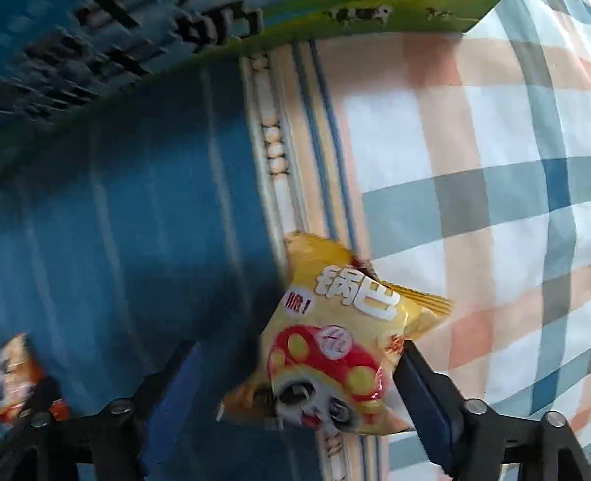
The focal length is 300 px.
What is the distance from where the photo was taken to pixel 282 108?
0.12 m

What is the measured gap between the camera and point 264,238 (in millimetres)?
129

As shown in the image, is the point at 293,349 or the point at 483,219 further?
the point at 483,219

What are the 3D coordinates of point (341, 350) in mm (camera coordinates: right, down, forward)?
(16, 37, 97)

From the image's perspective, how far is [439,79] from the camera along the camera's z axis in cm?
11.9

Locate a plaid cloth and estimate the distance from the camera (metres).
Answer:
(497, 225), 0.127 metres

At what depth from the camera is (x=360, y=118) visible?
0.12m

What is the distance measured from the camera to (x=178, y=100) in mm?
121

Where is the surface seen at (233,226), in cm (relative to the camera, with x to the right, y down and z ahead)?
(-2.6, -0.6, 12.8)

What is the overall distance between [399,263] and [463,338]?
57 millimetres

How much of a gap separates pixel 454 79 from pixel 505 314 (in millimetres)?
125

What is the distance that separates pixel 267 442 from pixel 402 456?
0.276ft

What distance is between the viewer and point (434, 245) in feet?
0.42

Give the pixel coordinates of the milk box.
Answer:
(127, 27)

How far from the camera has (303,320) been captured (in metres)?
0.10

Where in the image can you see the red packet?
[10,377]

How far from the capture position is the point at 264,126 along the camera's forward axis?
0.12 metres

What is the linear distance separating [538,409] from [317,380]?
0.19 meters

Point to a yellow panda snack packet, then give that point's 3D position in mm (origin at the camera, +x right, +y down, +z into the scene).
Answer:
[338,344], at (15, 35, 98)

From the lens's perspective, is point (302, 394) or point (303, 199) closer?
point (302, 394)
